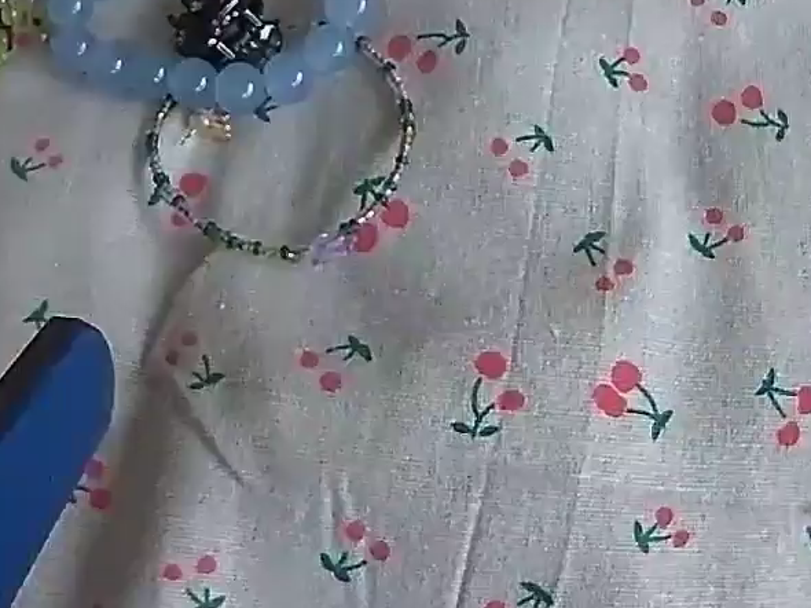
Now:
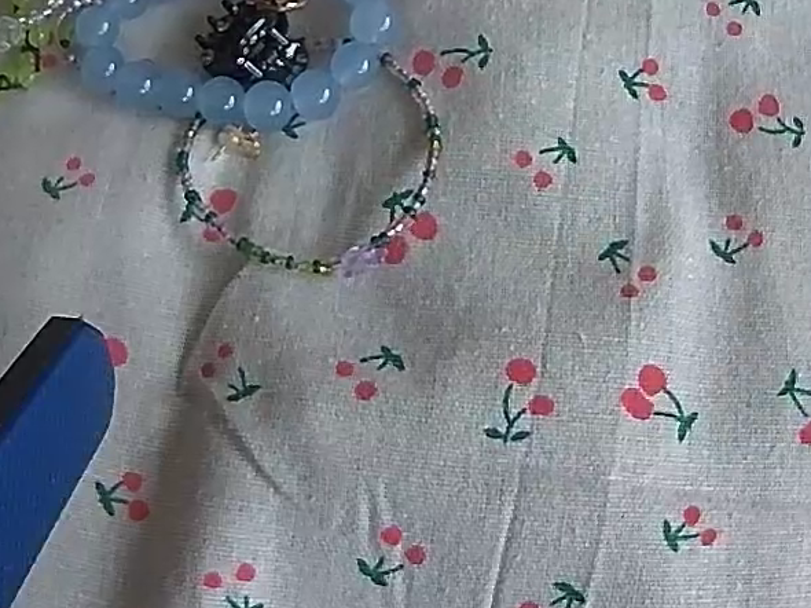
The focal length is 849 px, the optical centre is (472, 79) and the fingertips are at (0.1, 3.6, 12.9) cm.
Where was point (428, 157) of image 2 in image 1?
[401, 143]
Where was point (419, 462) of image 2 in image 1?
[384, 456]
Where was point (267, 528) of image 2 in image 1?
[229, 520]
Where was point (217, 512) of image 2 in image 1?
[178, 502]
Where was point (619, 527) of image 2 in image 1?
[588, 527]
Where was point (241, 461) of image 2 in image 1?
[203, 451]
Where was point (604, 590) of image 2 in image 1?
[572, 591]
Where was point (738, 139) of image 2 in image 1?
[720, 131]
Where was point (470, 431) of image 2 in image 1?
[437, 425]
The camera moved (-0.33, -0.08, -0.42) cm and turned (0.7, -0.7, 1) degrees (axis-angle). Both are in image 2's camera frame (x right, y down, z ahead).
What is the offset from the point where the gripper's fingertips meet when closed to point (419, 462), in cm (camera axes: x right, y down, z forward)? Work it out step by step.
In image 1: (384, 456)
Lens distortion: too large to triangulate
Depth ≈ 15.2 cm
Right of the camera ≈ -1.0 cm
Down from the camera ≈ 7.4 cm
From the fingertips = (right, down, depth) - fingertips = (-1.0, 7.4, 15.2) - (0.1, 3.6, 12.9) = (-1.1, 3.8, 2.3) cm
If I closed now, would that point be between the fingertips? no
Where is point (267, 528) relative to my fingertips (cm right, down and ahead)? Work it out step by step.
In image 1: (229, 520)
Lens distortion: too large to triangulate
Depth ≈ 14.3 cm
Right of the camera ≈ -3.9 cm
Down from the camera ≈ 8.6 cm
From the fingertips = (right, down, depth) - fingertips = (-3.9, 8.6, 14.3) - (0.1, 3.6, 12.9) = (-4.0, 5.0, 1.4) cm
If I closed now, would that point be between the fingertips? no
